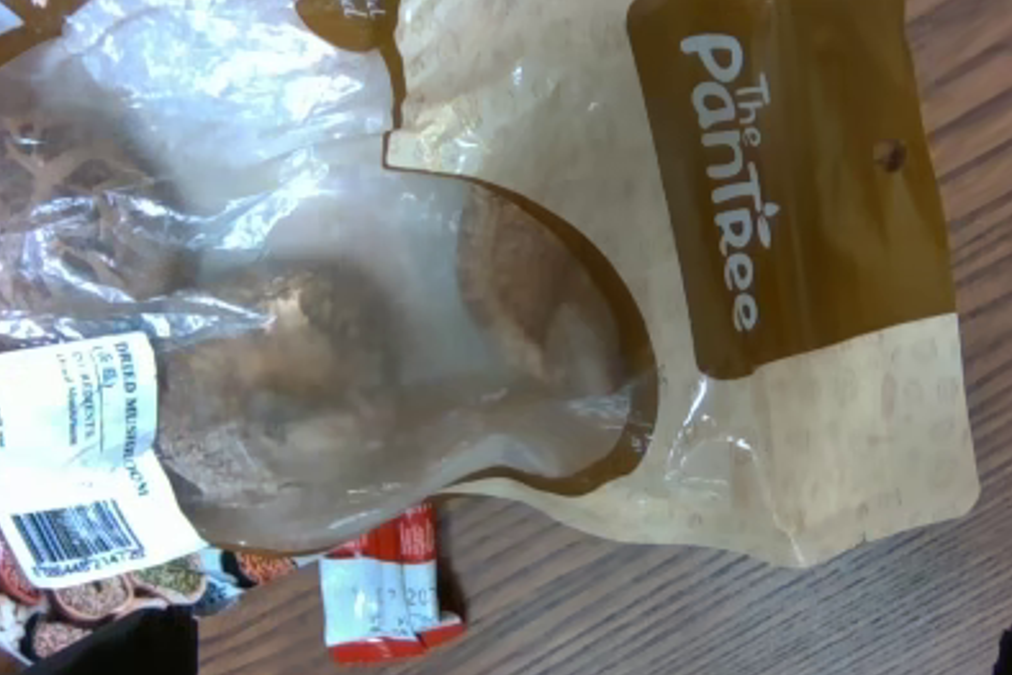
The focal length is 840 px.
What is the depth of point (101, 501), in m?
0.158
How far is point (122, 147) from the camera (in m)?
0.155
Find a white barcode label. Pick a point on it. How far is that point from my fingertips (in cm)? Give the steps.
Where the fingertips would meet: pixel (597, 655), depth ≈ 9.5 cm
White barcode label: pixel (55, 404), depth ≈ 15.6 cm
Forward = object depth − fingertip depth = 15.6 − 9.5 = 6.1 cm
Right of the fingertips ≈ -10.3 cm
Down from the fingertips ≈ -2.5 cm
Total distance = √(forward² + right² + down²) = √(6.1² + (-10.3)² + (-2.5)²) = 12.2 cm
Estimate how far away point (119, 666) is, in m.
0.081
